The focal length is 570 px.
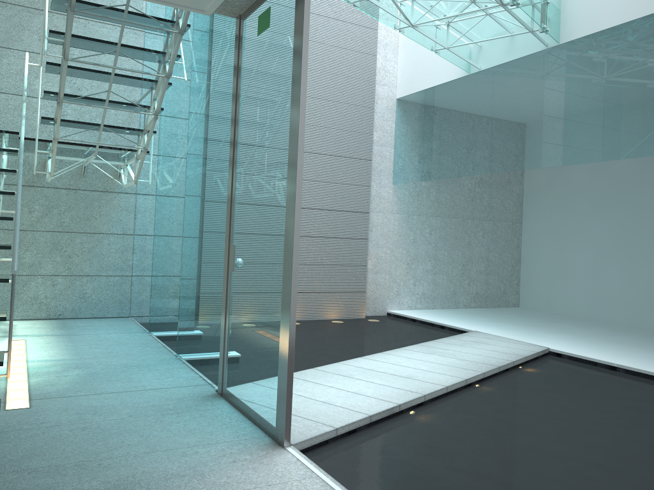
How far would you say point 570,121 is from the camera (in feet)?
15.8

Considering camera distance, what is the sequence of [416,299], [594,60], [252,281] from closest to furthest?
[252,281] → [594,60] → [416,299]

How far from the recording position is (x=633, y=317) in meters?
6.62

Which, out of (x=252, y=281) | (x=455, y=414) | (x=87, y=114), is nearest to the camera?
(x=252, y=281)

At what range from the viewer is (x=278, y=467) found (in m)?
2.10

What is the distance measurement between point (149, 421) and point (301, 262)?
377 centimetres

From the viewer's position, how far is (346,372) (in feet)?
12.0

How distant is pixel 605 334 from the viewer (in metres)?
5.86

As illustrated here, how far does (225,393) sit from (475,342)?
2.75 meters

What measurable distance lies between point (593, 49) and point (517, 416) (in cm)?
318

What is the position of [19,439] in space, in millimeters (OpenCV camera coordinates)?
(-1225, 855, 2255)

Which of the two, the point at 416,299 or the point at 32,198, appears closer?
the point at 32,198

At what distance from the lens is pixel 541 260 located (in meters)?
7.83

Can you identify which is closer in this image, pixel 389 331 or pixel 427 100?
pixel 389 331

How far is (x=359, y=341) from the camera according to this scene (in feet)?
16.8

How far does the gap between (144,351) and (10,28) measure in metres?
3.24

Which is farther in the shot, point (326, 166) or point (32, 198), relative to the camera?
point (326, 166)

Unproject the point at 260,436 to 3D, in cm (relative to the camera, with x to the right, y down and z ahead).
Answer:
(-28, 90, 241)

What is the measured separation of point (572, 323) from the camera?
6553 mm

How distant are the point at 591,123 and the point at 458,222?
307 cm

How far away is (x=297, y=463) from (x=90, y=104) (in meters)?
2.87

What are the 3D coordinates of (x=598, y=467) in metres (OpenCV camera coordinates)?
(1.15, 1.02, 2.39)

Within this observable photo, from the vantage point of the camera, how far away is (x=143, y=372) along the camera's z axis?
342 centimetres
